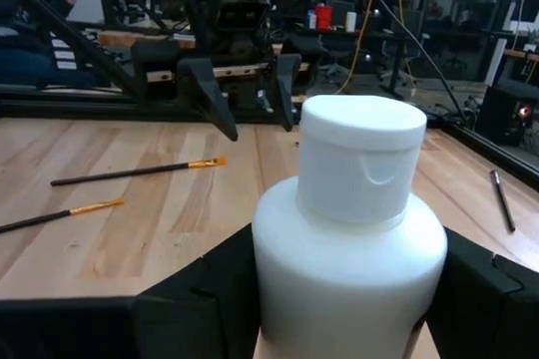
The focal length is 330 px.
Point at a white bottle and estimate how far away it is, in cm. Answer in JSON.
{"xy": [347, 239], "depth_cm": 7.3}
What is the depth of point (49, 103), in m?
0.472
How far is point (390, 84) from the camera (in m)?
4.547
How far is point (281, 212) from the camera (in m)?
0.081
